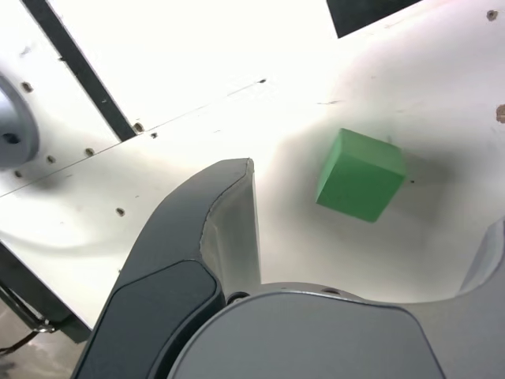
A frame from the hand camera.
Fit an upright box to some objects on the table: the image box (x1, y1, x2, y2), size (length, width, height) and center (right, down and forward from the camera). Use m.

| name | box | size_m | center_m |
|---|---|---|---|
| green cube | [316, 129, 406, 222] | [0.042, 0.039, 0.040] | [0.067, -0.012, 0.200] |

